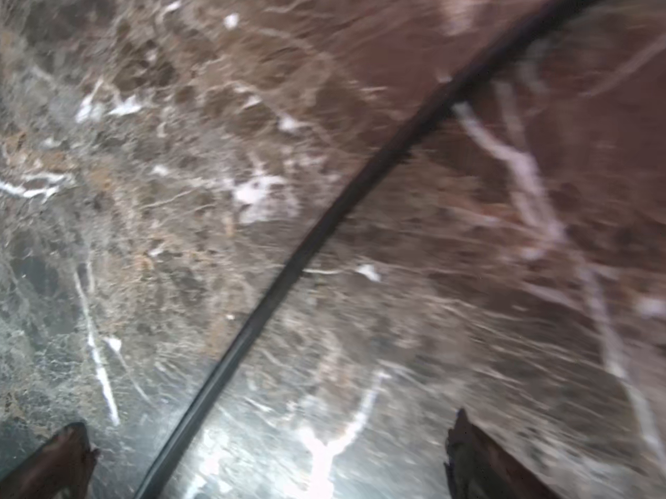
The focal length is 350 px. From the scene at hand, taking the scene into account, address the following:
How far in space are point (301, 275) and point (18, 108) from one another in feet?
0.67

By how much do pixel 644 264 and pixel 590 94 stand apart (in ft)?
0.20

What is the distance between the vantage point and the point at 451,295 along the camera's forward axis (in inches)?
6.35

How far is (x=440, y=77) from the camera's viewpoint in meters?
0.16

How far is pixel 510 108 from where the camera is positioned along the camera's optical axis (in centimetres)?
15.9

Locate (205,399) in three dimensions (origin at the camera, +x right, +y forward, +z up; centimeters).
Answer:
(-6.6, 17.3, -7.1)

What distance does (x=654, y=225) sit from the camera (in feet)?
0.51

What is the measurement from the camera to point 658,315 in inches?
6.06

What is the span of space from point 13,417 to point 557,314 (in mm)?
290

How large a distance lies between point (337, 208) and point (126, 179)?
0.389 feet

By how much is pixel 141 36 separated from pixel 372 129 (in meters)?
0.14

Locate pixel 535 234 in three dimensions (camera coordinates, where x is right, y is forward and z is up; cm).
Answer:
(7.7, 15.8, 0.6)

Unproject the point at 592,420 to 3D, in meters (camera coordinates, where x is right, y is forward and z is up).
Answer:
(0.094, 0.156, -0.059)

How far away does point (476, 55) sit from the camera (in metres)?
0.16

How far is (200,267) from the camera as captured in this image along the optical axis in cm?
17.4

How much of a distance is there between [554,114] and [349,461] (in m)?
0.16

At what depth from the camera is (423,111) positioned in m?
0.16

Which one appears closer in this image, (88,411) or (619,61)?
(619,61)

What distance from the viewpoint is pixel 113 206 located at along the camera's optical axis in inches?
7.06

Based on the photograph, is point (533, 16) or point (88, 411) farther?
point (88, 411)
